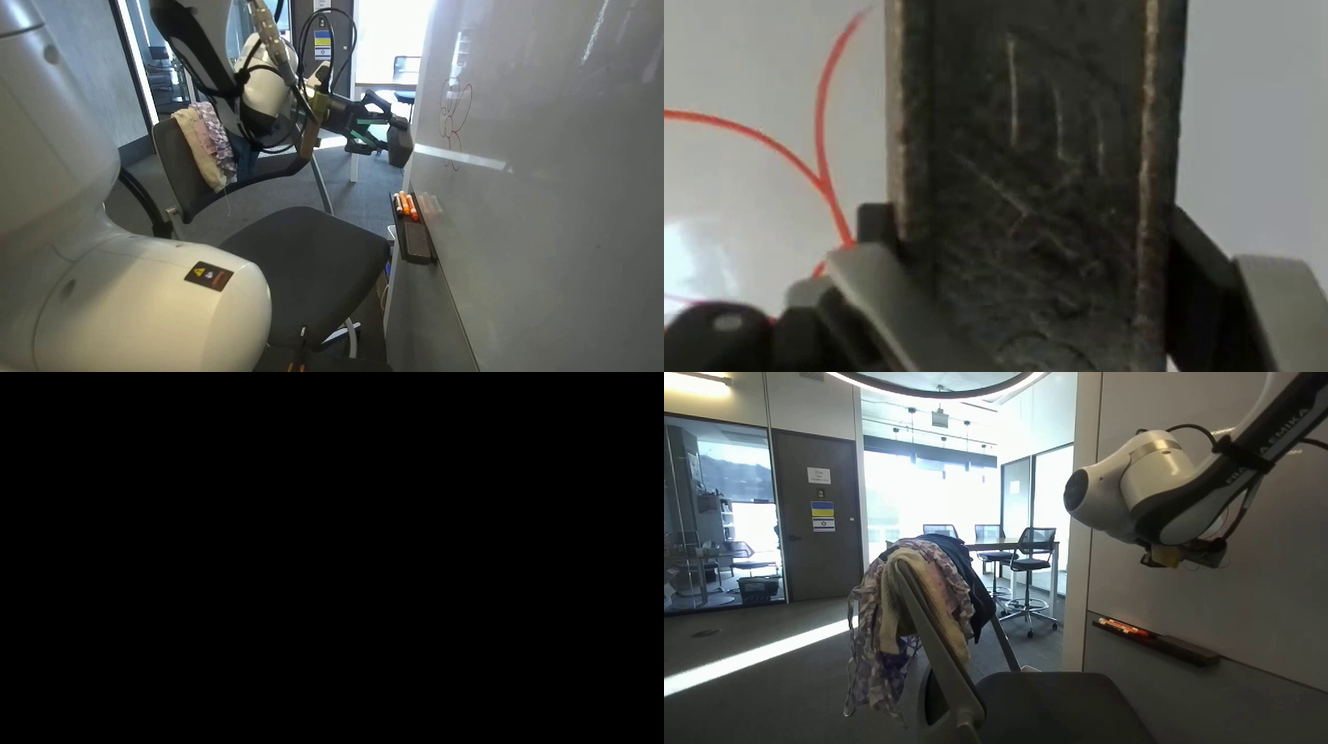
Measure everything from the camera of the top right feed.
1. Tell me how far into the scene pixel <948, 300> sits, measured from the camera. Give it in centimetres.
14.9 centimetres
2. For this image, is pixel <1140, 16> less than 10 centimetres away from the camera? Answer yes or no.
No
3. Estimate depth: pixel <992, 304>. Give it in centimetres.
15.1 centimetres
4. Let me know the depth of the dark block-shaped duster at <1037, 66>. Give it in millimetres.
140 millimetres
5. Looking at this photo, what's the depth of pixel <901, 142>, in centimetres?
14.0 centimetres
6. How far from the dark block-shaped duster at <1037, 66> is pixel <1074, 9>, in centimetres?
1.1 centimetres
